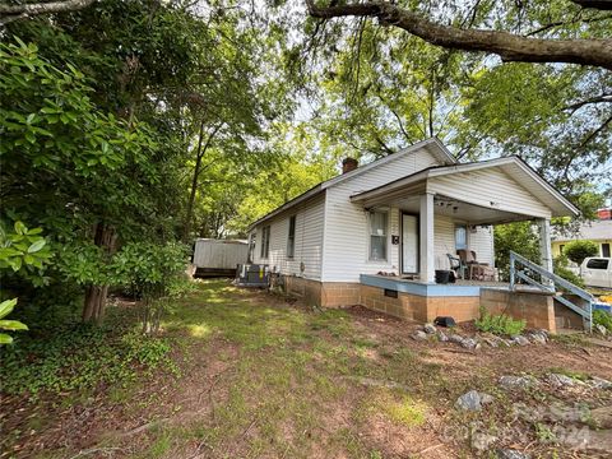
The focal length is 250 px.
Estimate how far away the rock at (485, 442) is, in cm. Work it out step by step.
Edges: (470, 440), (497, 440)
True size ≈ 23.5 cm
Size in pixels = 497 − 470 = 27 px
Depth = focal length × true size ÷ size in pixels = 250 × 23.5 ÷ 27 = 217.6 cm
